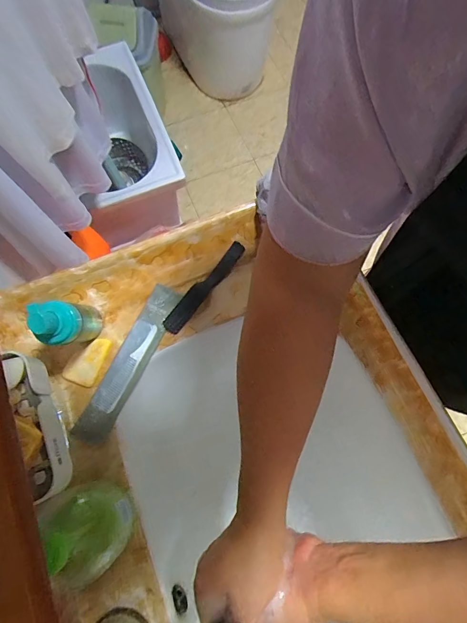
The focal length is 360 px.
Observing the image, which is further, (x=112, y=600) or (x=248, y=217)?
(x=248, y=217)

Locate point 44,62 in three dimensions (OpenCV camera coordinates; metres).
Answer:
(-0.288, -0.380, 0.554)

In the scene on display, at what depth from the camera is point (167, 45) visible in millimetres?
1831

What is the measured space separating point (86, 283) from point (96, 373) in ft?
0.389

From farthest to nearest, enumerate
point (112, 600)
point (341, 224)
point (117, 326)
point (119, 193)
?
point (119, 193) > point (117, 326) > point (112, 600) > point (341, 224)

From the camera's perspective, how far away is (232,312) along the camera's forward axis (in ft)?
1.632

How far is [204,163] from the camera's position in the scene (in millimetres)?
1586

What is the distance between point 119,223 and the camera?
3.576 feet

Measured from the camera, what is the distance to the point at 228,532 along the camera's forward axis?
0.336m

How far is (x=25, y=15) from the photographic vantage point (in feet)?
1.590

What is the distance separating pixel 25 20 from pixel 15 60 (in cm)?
7.7

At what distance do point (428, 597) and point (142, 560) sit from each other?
29.2 cm

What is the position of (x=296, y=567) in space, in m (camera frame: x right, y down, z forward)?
(0.055, 0.223, 0.317)

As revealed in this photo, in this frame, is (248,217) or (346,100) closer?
(346,100)

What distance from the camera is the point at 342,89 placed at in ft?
0.608

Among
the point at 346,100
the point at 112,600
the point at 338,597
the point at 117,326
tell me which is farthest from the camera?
the point at 117,326

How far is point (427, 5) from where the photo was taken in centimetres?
13.9

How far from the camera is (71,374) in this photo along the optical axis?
1.525 ft

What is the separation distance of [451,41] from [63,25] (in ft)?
1.978

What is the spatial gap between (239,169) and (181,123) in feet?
1.209

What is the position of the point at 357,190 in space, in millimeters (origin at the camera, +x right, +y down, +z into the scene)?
(73, -71, 214)

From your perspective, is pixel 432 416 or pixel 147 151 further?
pixel 147 151

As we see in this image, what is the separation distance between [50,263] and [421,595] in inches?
24.42
